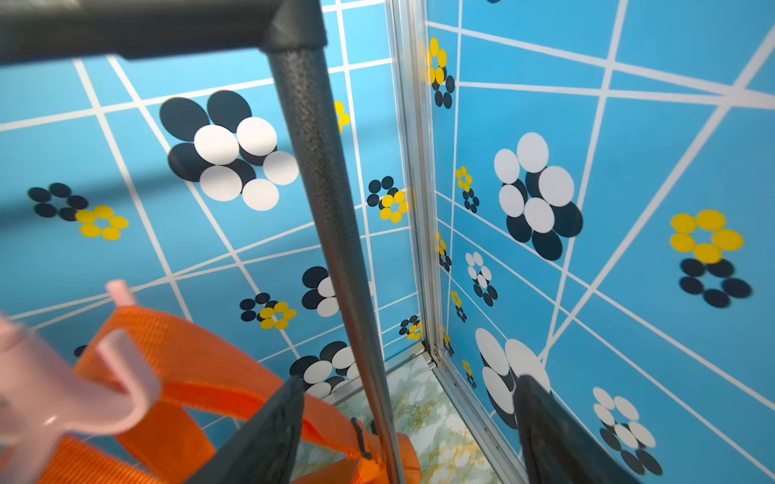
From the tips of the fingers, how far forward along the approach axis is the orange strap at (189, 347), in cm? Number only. 1.9
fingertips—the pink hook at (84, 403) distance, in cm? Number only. 10.1
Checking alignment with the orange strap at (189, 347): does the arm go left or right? left
